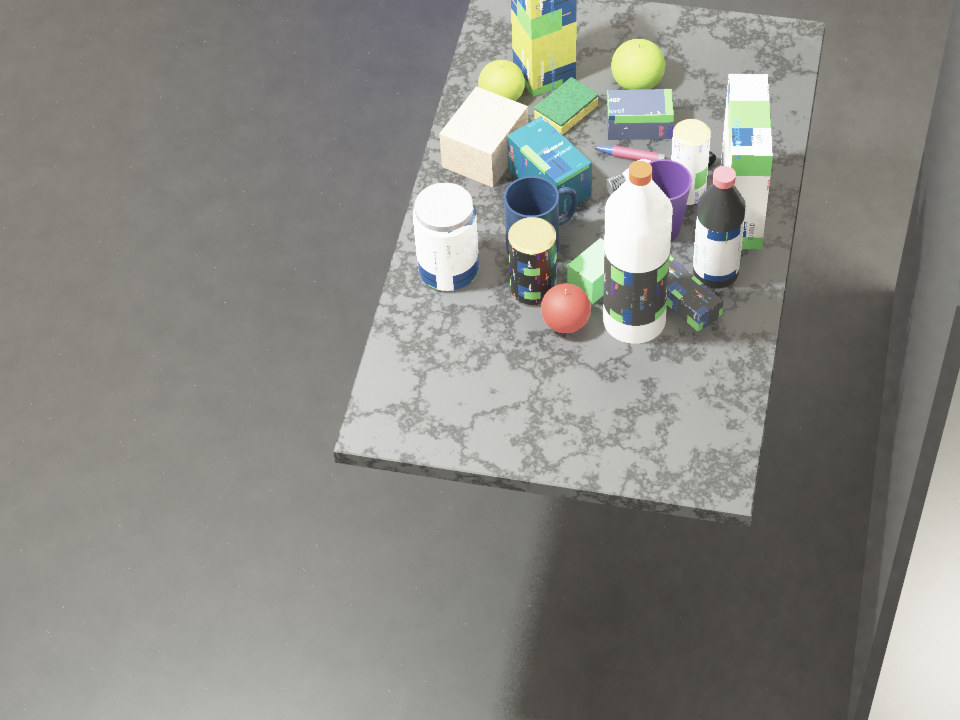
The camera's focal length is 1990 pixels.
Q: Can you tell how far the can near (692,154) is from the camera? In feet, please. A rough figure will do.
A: 9
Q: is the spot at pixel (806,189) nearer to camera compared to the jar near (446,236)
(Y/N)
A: N.
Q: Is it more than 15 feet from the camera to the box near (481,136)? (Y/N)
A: N.
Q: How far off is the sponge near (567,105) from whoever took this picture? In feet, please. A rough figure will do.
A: 10
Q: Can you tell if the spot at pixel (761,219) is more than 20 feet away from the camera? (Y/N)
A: N.
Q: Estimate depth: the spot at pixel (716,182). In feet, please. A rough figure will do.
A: 9
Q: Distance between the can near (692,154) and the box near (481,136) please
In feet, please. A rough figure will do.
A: 1
